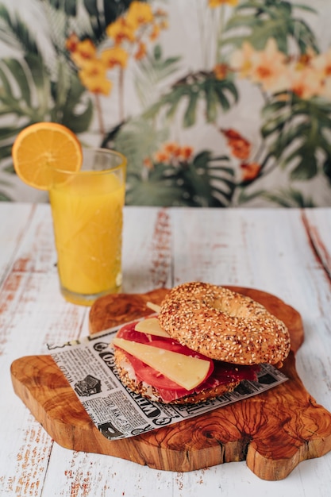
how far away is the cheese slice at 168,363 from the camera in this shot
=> Its depth is about 791 mm.
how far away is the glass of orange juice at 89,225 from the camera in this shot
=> Its depth is about 939 mm.
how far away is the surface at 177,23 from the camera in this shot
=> Its depth is about 1208 mm.
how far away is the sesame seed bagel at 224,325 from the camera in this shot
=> Its depth is about 798 mm.
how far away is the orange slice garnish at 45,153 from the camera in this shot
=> Its depth is about 934 mm.
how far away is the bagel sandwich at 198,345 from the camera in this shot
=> Its depth is about 787 mm.
